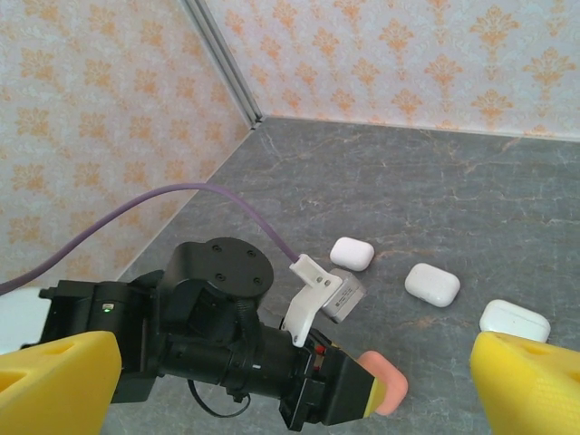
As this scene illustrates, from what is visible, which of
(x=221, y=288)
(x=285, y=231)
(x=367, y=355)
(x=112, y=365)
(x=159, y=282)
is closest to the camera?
(x=112, y=365)

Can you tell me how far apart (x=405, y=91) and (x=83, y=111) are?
1.953 feet

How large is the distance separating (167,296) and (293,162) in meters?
0.516

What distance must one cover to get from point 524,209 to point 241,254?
402 mm

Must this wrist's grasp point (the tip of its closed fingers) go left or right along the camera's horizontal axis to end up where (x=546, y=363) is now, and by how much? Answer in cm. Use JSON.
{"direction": "right", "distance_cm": 5.1}

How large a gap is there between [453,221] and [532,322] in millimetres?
170

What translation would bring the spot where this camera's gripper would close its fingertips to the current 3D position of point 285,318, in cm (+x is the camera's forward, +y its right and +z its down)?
(22.0, -0.7, 5.7)

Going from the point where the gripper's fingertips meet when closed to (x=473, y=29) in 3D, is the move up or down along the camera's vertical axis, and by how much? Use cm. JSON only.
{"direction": "up", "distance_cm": 29.9}

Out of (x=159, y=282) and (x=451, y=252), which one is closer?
(x=159, y=282)

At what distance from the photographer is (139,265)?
0.694m

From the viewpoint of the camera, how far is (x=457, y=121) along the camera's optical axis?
62.2 centimetres

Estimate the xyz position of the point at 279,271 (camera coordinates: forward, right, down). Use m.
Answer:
(0.553, -0.022, 0.089)

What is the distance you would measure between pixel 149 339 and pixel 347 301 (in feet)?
0.528

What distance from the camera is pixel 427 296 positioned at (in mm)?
422

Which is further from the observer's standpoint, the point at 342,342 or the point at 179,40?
the point at 179,40

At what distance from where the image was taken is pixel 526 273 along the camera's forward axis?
0.411m

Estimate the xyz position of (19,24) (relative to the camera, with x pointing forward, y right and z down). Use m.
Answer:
(0.560, -0.436, -0.303)

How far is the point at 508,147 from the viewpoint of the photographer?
0.543 m

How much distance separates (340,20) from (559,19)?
1.041ft

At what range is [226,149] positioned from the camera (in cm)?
92.6

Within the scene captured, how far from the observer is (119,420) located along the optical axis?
0.486 metres

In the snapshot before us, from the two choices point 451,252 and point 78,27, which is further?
point 78,27

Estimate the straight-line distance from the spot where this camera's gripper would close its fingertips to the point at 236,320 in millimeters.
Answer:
166

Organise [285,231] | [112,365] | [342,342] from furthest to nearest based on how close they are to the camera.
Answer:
[285,231]
[342,342]
[112,365]

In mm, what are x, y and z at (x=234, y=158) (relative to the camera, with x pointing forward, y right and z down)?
(824, -138, -131)

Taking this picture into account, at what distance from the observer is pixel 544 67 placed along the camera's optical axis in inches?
19.04

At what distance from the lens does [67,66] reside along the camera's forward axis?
2.036ft
